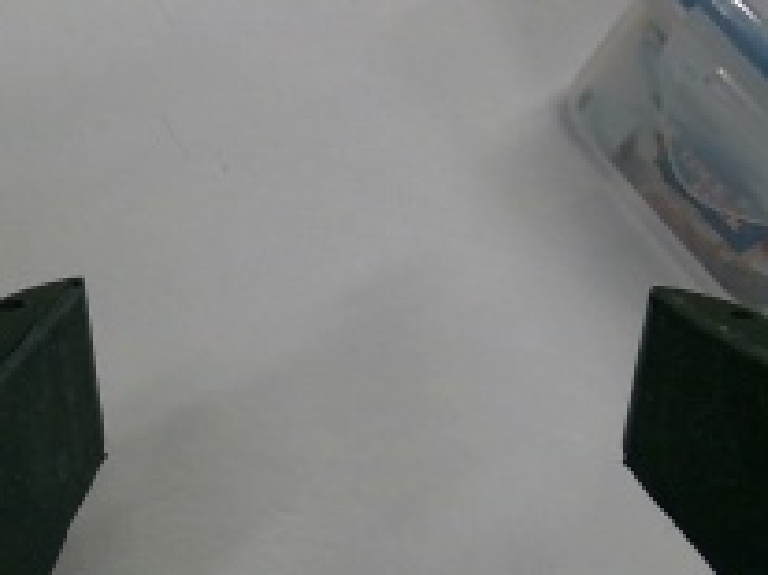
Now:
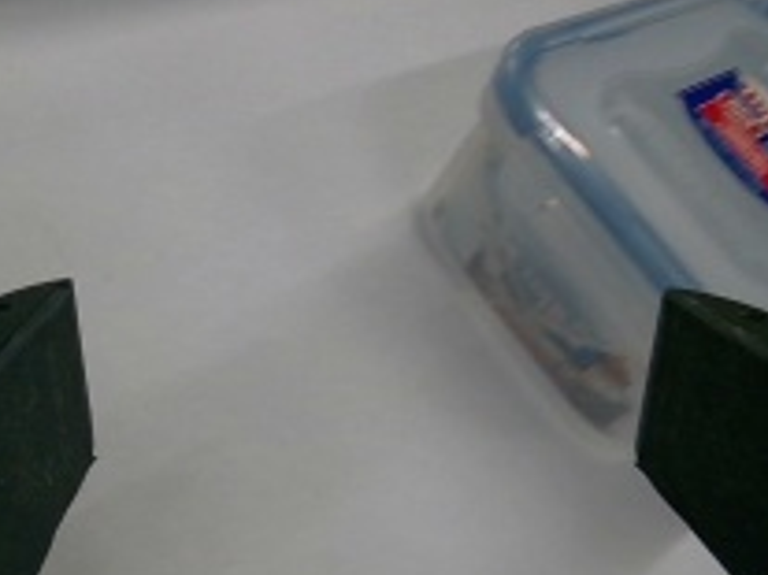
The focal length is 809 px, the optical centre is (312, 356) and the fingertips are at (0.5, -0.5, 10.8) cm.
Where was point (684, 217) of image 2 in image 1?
out of view
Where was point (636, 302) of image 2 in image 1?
out of view
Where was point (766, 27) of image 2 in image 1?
out of view
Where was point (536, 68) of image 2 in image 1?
out of view
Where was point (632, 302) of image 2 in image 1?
out of view
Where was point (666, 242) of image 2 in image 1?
out of view
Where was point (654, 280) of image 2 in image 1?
out of view
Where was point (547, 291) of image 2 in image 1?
[707, 170]
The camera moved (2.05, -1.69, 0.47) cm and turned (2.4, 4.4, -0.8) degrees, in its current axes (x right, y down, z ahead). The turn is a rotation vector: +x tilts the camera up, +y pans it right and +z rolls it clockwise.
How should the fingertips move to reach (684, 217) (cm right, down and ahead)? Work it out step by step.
Same point in image 1: out of view, so can't triangulate
Depth by eye ≈ 15.7 cm
Right of the camera = (x − centre x) × depth / focal length = (684 − 312) × 15.7 / 809 = 7.2 cm
Down from the camera = (y − centre y) × depth / focal length = (217 − 356) × 15.7 / 809 = -2.7 cm
Offset = (right, down, depth) − fingertips = (7.2, -2.7, 15.7) − (0.5, -0.5, 10.8) = (6.7, -2.2, 4.9) cm
If I closed now, would that point be between the fingertips? no
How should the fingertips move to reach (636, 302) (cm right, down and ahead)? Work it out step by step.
Same point in image 1: out of view, so can't triangulate
Depth by eye ≈ 15.4 cm
Right of the camera = (x − centre x) × depth / focal length = (636 − 312) × 15.4 / 809 = 6.2 cm
Down from the camera = (y − centre y) × depth / focal length = (302 − 356) × 15.4 / 809 = -1.0 cm
Offset = (right, down, depth) − fingertips = (6.2, -1.0, 15.4) − (0.5, -0.5, 10.8) = (5.7, -0.5, 4.6) cm
If I closed now, would that point be between the fingertips? no
